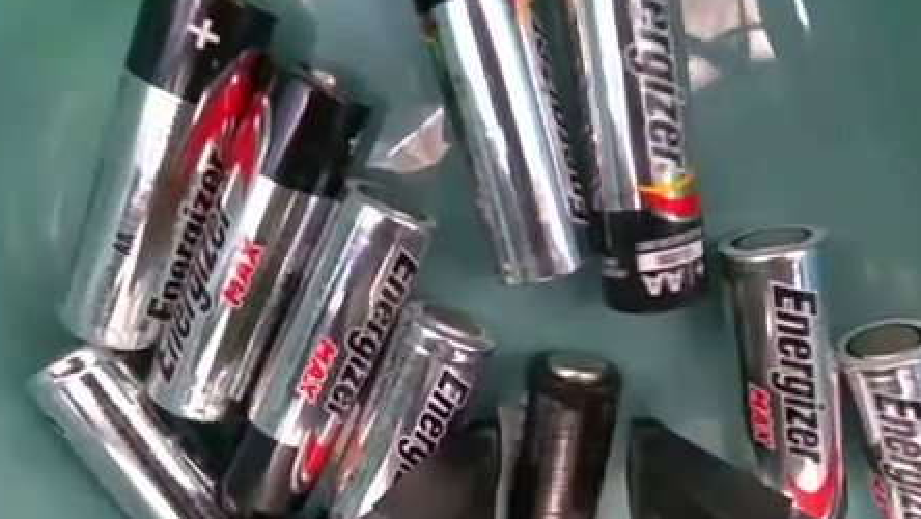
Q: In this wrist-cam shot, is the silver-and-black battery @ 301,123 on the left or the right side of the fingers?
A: Left.
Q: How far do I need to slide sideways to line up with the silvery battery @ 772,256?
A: Right: 23 millimetres.
